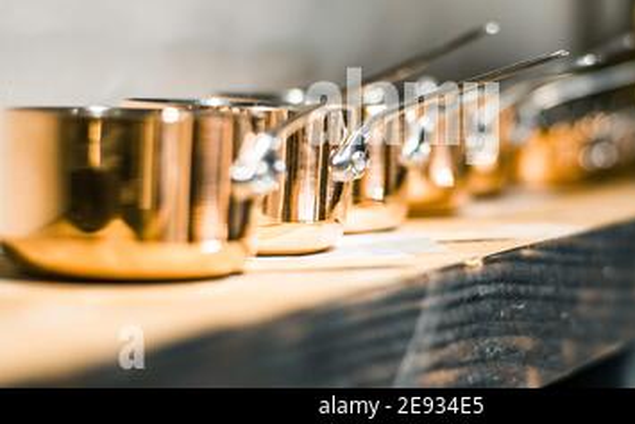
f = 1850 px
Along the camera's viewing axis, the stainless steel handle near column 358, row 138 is 80.1 cm out.
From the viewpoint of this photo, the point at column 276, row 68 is 110.5 cm away.
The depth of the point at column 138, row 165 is 70.7 cm.
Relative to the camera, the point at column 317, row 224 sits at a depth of 80.4 cm.
